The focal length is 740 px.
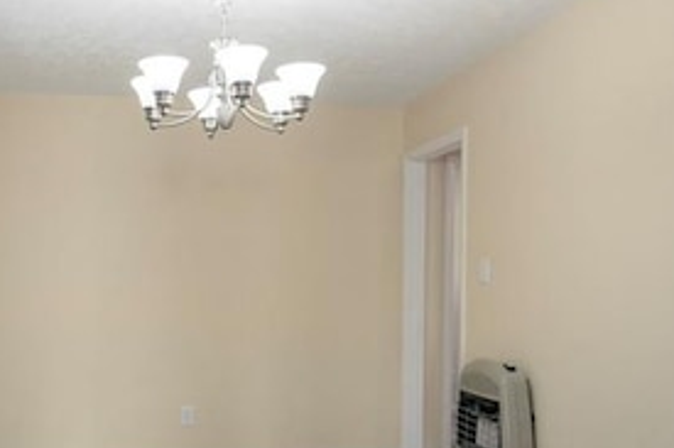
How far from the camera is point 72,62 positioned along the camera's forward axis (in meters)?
3.94

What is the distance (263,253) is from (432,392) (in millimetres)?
1597

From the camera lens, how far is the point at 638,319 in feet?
10.3

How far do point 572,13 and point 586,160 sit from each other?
0.66m

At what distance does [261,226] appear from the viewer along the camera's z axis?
5.04 metres

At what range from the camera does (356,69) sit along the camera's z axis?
14.5 feet

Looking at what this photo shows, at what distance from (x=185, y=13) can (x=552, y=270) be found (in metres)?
2.04

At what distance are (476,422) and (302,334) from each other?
150 centimetres

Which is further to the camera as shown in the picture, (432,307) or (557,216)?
(432,307)

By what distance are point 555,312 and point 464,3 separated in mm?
1440

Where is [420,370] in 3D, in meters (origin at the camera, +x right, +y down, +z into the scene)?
(0.53, 1.01, 5.28)

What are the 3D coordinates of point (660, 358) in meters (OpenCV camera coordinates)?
(1.14, 0.50, 3.01)

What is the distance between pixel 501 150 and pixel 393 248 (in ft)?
4.55

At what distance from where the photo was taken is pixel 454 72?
458cm

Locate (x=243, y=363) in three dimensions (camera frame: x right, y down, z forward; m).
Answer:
(-0.64, 0.95, 4.96)

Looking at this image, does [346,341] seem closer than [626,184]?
No

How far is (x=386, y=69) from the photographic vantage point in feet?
14.6

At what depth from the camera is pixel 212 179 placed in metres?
4.95

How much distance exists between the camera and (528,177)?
3892 millimetres

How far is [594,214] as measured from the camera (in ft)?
11.1

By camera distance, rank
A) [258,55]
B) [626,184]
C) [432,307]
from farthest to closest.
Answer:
[432,307] > [626,184] > [258,55]

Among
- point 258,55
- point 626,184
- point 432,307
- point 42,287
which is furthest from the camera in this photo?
point 432,307

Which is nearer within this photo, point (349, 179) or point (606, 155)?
point (606, 155)
